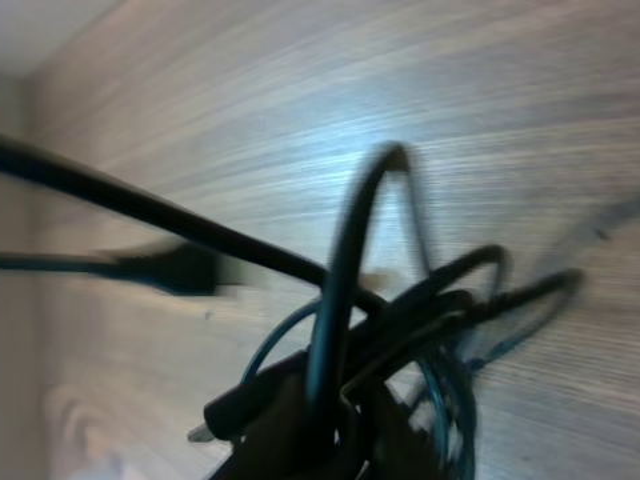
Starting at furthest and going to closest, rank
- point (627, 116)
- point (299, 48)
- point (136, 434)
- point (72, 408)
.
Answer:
point (72, 408), point (136, 434), point (299, 48), point (627, 116)

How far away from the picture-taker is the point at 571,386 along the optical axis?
0.765ft

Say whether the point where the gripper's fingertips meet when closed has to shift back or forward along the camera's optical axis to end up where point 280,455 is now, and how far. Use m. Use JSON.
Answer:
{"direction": "back", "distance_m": 0.033}

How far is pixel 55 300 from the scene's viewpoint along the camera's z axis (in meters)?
0.78

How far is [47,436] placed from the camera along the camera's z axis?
0.85 m

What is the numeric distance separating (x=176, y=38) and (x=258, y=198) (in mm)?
220

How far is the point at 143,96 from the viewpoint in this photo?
531mm

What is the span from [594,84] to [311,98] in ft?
0.67

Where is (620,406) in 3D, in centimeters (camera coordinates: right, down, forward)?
(15.8, 8.7, 21.8)

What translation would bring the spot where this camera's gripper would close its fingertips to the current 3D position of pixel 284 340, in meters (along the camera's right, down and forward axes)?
(-0.035, 0.055, 0.293)

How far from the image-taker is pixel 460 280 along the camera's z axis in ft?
0.89

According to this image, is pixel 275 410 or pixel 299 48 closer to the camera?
pixel 275 410

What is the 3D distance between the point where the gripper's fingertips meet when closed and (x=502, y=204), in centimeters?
19.8

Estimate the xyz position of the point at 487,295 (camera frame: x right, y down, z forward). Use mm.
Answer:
(104, 34, 263)

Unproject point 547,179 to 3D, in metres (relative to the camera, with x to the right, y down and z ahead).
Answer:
(0.128, -0.034, 0.236)

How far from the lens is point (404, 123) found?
0.29m

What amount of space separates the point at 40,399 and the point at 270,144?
77.6 centimetres

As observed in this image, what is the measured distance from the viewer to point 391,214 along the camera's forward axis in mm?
305

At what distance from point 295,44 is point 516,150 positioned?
0.21 metres

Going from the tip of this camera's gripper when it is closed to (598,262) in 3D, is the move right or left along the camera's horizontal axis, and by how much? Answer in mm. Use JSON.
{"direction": "right", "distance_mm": 143}

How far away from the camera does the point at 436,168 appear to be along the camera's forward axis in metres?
0.28

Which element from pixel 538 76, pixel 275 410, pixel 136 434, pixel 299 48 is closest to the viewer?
pixel 275 410

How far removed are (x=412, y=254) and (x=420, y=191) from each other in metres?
0.04

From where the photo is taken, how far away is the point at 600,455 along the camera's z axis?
22.5 centimetres

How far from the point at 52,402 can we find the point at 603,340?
92.2cm

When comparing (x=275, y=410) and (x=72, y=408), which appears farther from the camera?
(x=72, y=408)
